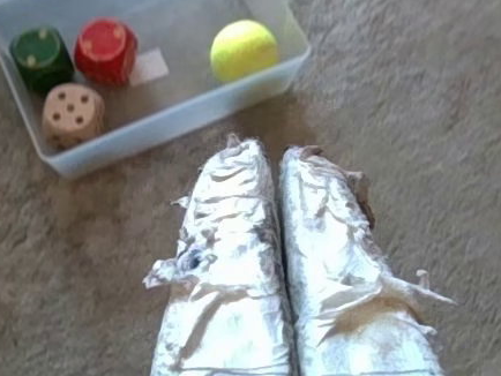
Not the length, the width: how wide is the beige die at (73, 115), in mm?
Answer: 57mm.
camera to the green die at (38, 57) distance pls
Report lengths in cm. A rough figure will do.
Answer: 71cm.
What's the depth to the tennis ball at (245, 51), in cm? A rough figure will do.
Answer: 71cm.
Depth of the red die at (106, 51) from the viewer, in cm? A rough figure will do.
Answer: 71cm.
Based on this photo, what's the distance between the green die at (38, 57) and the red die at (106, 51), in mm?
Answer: 65mm.
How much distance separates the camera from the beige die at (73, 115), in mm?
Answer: 689mm.
